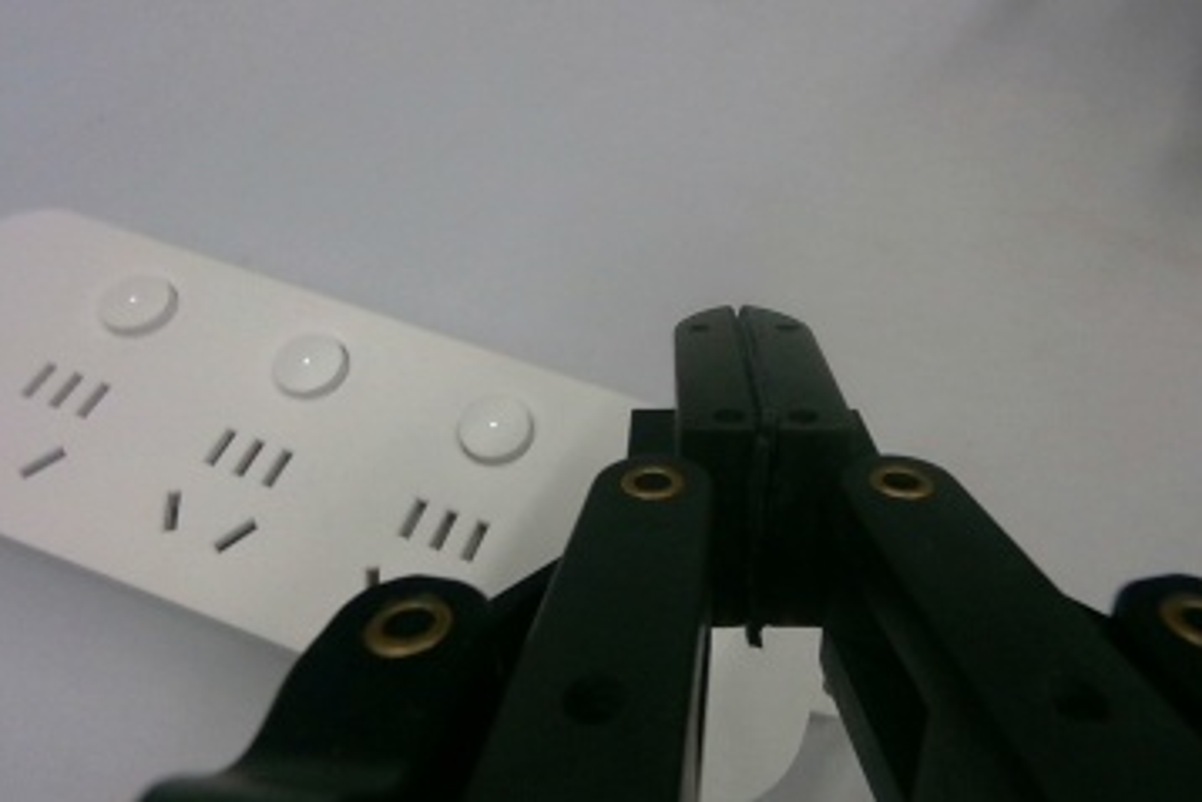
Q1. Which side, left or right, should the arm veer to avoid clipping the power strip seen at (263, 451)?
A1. right

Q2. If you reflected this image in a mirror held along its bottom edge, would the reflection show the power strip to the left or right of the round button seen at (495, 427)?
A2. left

